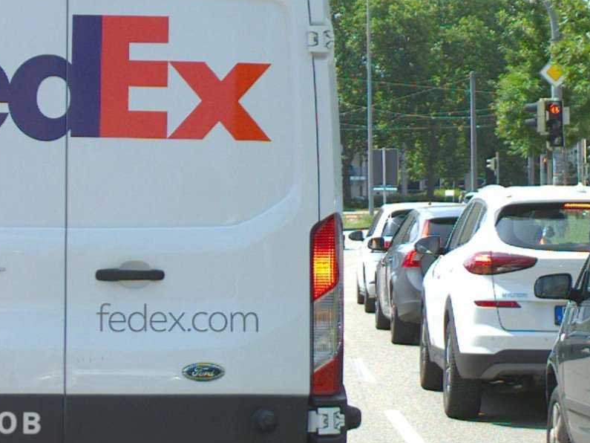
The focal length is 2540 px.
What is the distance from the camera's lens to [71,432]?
8.59 m

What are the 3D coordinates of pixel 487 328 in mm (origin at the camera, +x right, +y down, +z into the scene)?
(1317, 729, 17493)

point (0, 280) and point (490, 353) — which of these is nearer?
point (0, 280)

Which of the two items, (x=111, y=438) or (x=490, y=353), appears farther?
(x=490, y=353)

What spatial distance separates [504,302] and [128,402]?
29.3ft

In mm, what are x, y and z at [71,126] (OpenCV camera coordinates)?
(-768, -323, 8719)

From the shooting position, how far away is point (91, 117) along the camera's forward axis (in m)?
8.69

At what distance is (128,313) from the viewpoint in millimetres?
8648

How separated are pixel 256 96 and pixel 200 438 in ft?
3.86

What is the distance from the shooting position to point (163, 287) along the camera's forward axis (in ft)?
28.4

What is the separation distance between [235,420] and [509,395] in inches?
370

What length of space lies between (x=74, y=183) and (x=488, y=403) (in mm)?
9456

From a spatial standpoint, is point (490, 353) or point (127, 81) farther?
point (490, 353)

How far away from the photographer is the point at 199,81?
874 cm

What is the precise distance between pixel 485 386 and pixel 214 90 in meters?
9.29

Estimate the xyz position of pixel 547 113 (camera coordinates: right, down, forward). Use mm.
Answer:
(5233, -2233, 53026)

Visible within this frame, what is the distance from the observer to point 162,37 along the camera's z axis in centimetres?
875

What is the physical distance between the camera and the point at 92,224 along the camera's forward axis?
8670 millimetres

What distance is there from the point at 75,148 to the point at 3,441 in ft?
3.37

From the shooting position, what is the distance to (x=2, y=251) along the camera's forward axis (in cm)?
865

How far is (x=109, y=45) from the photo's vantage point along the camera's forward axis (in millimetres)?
8724
